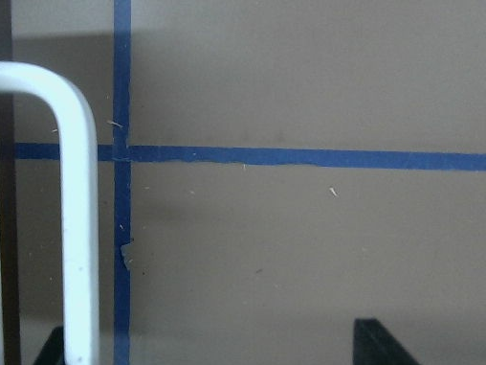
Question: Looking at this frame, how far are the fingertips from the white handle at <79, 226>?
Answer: My estimate: 66 millimetres.

